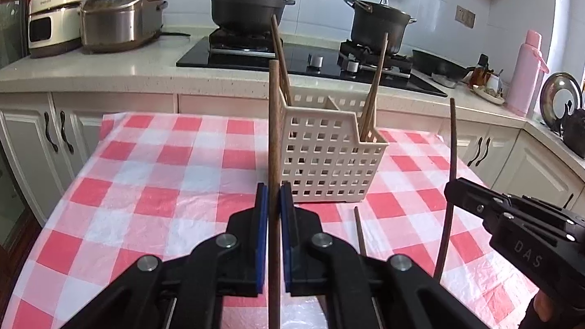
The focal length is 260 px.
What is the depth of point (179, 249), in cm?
25.5
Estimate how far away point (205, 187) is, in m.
0.357
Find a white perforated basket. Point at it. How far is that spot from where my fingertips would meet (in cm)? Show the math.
Where the fingertips would meet: pixel (273, 195), depth ~ 13.1 cm
White perforated basket: pixel (327, 163), depth ~ 32.0 cm
Ahead = object depth - fingertip depth = 32.0 - 13.1 = 18.9 cm
Right of the fingertips ~ 6.8 cm
Down from the fingertips ~ 1.0 cm
Total distance = sqrt(ahead**2 + right**2 + down**2) = sqrt(18.9**2 + 6.8**2 + 1.0**2) = 20.1 cm
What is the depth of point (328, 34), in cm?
107.6
